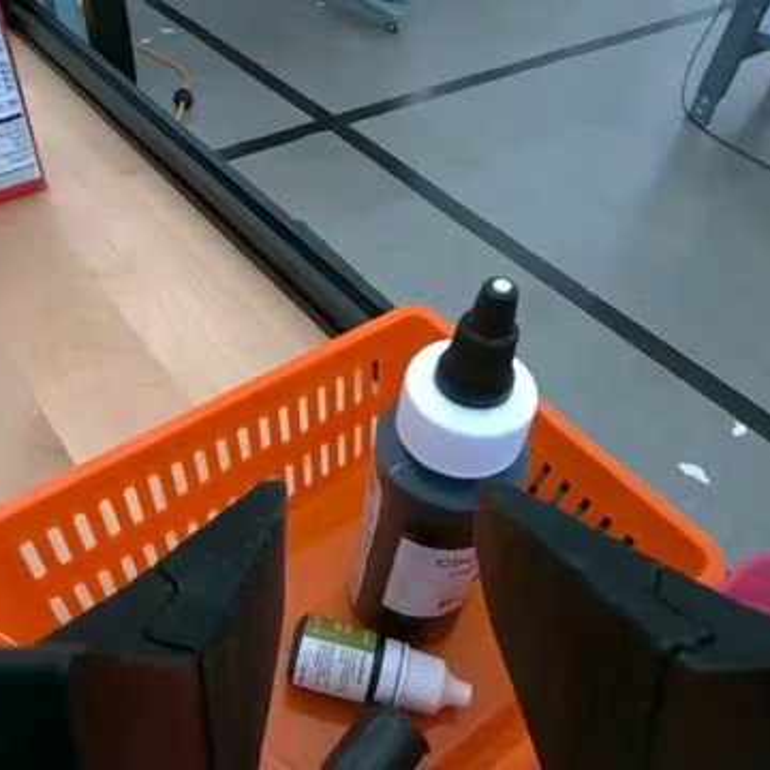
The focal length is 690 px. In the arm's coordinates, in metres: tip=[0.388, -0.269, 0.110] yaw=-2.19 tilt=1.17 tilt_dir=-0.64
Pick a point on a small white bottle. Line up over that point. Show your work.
Small white bottle: at (371, 664)
Going straight down, the gripper lands at: (338, 727)
Error right in the image ≈ 0.008 m
Error up in the image ≈ 0.013 m
Image right, in the arm's axes = (cos(yaw), sin(yaw)) = (cos(-2.19), sin(-2.19)) = (-0.580, -0.814)
Image up, in the arm's axes = (-sin(yaw), cos(yaw)) = (0.814, -0.580)
Move = error right × image right + error up × image up = 0.008 × (-0.580, -0.814) + 0.013 × (0.814, -0.580) = (0.006, -0.014) m
Goal = tip + move = (0.388, -0.269) + (0.006, -0.014) = (0.394, -0.283) m
Length of the move = √(0.006² + (-0.014)²) = 0.015 m
Lined up to begin with (within 0.02 m)? 0.015 < 0.02, so yes
